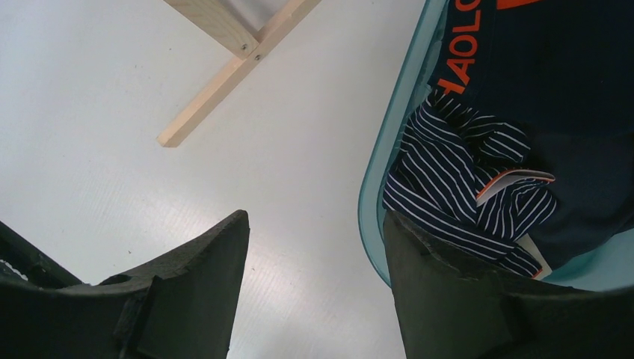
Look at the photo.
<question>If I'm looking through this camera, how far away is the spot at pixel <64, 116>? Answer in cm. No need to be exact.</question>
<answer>38 cm</answer>
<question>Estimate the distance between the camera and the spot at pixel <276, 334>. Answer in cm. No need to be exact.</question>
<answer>34 cm</answer>
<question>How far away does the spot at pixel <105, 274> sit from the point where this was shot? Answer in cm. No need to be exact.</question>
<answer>38 cm</answer>
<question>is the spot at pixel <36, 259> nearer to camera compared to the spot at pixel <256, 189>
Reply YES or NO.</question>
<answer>NO</answer>
